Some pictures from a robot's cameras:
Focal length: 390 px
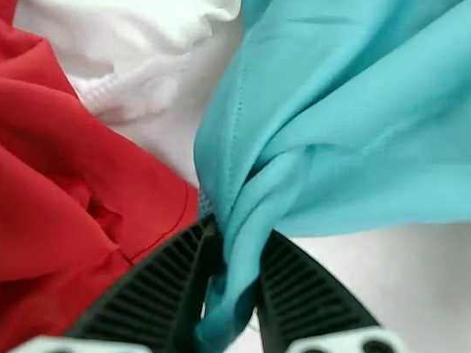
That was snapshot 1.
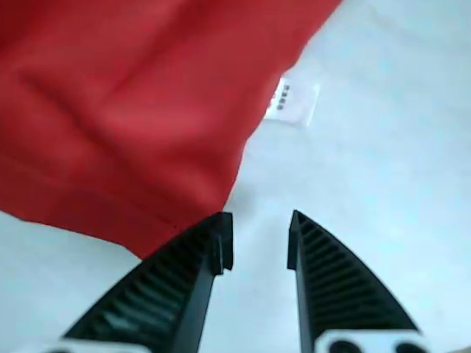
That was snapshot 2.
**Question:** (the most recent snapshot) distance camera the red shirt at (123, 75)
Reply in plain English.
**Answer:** Depth: 4.7in.

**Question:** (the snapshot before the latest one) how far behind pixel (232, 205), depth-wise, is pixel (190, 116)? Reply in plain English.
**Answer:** By about 2.9in.

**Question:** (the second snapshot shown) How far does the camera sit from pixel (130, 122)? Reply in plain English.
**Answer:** Depth: 4.9in.

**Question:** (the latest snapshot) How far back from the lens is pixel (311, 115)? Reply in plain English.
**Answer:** Close to 4.9in.

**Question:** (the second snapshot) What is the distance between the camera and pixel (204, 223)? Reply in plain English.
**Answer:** Looks like 4.9in.

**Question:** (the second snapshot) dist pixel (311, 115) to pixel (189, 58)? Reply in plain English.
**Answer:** I'd say 1.7in.

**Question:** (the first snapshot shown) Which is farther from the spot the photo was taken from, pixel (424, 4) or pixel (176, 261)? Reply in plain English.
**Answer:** pixel (424, 4)

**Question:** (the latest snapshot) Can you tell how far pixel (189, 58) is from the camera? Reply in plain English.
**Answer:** I'd estimate 4.6in.

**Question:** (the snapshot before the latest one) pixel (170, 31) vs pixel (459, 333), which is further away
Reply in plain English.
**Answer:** Pixel (459, 333) is the more distant one.

